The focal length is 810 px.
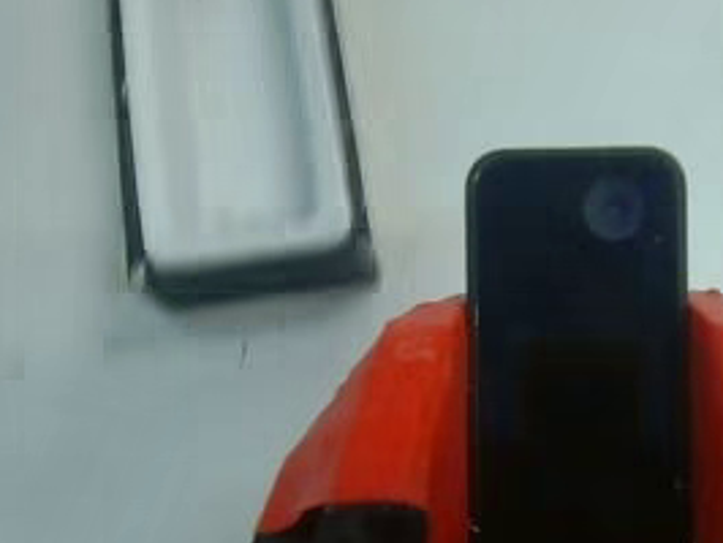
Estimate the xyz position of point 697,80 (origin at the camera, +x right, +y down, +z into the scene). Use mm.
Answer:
(91, -54, 218)

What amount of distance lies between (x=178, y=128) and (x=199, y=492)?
8.4cm

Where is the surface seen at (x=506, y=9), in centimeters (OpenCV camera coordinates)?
(4.0, -7.1, 23.0)

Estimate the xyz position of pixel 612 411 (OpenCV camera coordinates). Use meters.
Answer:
(0.032, 0.018, 0.101)

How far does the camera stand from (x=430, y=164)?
0.21 metres

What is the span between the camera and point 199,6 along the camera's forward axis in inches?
9.23

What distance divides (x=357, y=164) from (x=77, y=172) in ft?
0.23

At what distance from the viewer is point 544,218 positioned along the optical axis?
108 millimetres

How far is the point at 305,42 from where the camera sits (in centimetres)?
20.3

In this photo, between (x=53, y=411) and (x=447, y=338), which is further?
(x=53, y=411)

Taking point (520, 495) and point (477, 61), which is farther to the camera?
point (477, 61)

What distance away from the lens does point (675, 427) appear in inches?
3.87

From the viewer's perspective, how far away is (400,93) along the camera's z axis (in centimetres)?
22.3

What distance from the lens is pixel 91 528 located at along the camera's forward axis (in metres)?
0.19

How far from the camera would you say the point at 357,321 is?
20.0 centimetres

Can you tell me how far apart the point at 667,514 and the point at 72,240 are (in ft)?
0.53

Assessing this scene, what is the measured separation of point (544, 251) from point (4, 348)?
142mm

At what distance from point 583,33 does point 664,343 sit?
0.15 meters

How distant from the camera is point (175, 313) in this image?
0.20 m

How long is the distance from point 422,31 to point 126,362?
0.11 m

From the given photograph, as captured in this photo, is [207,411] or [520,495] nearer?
[520,495]
